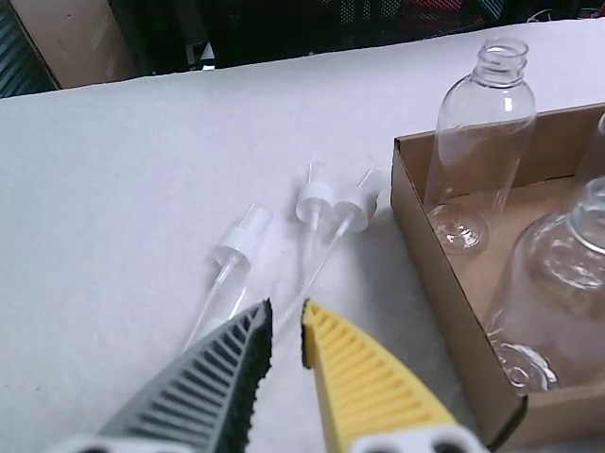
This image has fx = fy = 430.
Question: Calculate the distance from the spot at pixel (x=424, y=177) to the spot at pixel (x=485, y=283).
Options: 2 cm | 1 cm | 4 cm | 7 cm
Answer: 7 cm

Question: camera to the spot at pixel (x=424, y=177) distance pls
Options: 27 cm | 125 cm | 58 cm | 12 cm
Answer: 27 cm

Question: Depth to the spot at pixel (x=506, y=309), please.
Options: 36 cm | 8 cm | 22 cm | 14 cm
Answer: 22 cm

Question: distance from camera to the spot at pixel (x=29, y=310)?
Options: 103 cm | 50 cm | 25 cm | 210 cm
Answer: 25 cm

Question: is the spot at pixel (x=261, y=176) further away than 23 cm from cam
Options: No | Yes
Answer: Yes

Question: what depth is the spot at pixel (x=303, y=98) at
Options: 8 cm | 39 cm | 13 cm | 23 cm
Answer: 39 cm

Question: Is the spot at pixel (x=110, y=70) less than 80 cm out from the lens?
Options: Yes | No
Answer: No

